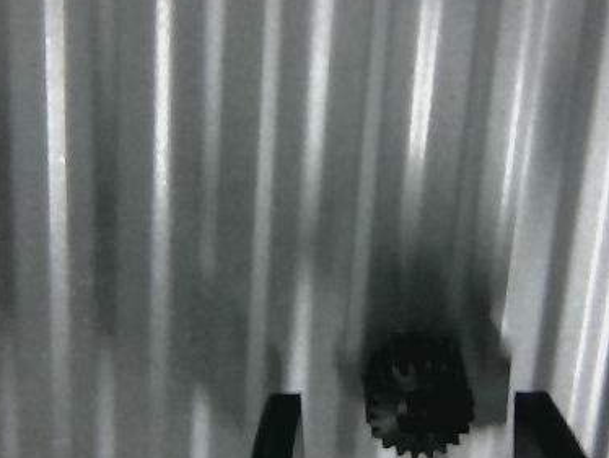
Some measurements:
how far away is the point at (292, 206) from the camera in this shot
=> 15.1 centimetres.
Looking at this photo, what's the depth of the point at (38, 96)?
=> 14.7 centimetres.
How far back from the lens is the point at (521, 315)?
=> 15.6 centimetres.
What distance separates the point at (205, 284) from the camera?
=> 15.7 centimetres.
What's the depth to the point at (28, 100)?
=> 14.7 centimetres.
